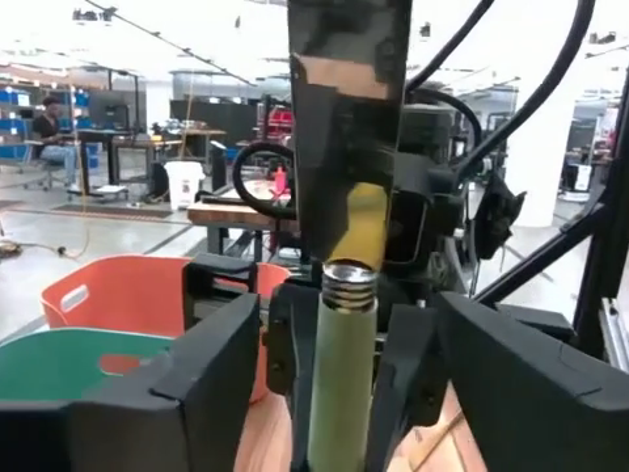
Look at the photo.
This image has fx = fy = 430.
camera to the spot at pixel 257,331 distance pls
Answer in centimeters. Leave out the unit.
9.9

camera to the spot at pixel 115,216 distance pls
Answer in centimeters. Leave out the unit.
481.2

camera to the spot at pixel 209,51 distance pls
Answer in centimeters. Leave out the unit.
498.7

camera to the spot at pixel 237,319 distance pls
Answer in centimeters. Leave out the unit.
8.7

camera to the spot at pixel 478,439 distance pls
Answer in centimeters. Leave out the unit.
8.6

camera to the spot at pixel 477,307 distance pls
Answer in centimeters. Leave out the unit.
9.5

